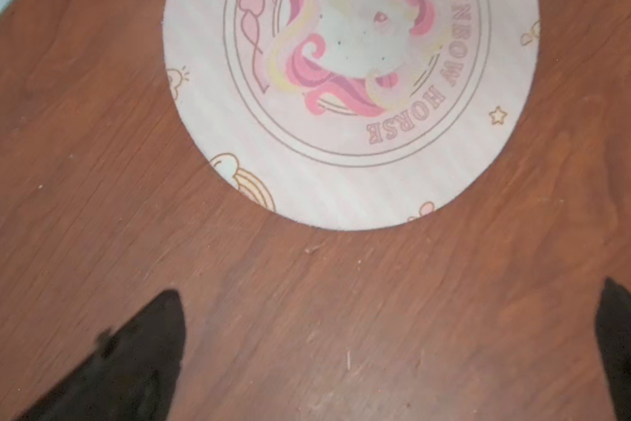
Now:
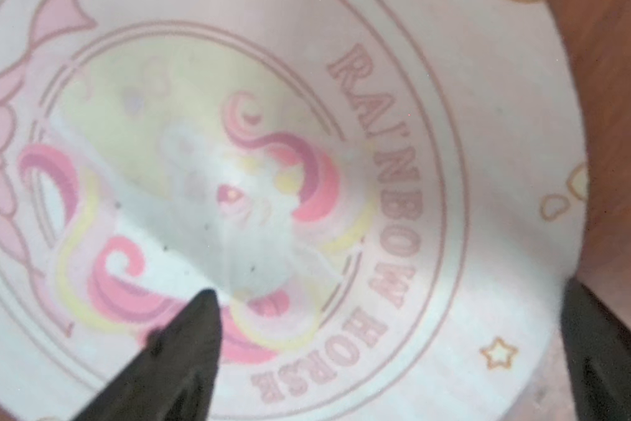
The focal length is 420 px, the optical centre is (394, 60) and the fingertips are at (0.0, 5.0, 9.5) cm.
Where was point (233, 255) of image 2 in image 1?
[374, 50]
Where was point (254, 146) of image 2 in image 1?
out of view
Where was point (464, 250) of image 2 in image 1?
[486, 57]
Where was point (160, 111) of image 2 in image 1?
out of view
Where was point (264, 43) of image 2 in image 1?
out of view
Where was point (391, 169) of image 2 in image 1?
[458, 13]
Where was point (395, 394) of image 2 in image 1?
[443, 139]
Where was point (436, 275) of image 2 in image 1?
[472, 69]
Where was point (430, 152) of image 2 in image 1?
[476, 8]
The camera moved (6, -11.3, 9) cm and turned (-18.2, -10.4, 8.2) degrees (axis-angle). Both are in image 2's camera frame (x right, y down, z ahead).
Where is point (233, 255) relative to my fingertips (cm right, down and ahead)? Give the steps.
In image 1: (374, 50)
Lens distortion: small
Without the rotation = (374, 50) rotated by (18.2, 10.4, -8.2) degrees = (441, -92)
Shift in y = -92 - 255 = -347 px
Pixels from centre = -92 - 60 = -152 px
Depth = (focal length * move down - pixels from centre * move ahead) / shift = (420 * (-11.3) - (-152) * 9) / (-347) = (-4746 - (-1368)) / (-347) = -3378 / (-347) = 9.7 cm
Right of the camera: about -3.7 cm
Down from the camera: about 4.2 cm
Offset = (right, down, depth) - fingertips = (-3.7, 4.2, 9.7) - (0.0, 5.0, 9.5) = (-3.7, -0.8, 0.2) cm
Between the fingers? maybe
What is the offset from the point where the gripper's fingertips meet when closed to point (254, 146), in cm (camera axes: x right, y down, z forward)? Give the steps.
In image 1: out of view, so can't triangulate
Depth by eye: about 9.3 cm
Right of the camera = (x - centre x) * depth / focal length = (254 - 394) * 9.3 / 420 = -3.1 cm
Down from the camera = (y - centre y) * depth / focal length = (146 - 60) * 9.3 / 420 = 1.9 cm
Offset = (right, down, depth) - fingertips = (-3.1, 1.9, 9.3) - (0.0, 5.0, 9.5) = (-3.1, -3.1, -0.2) cm
Between the fingers? no
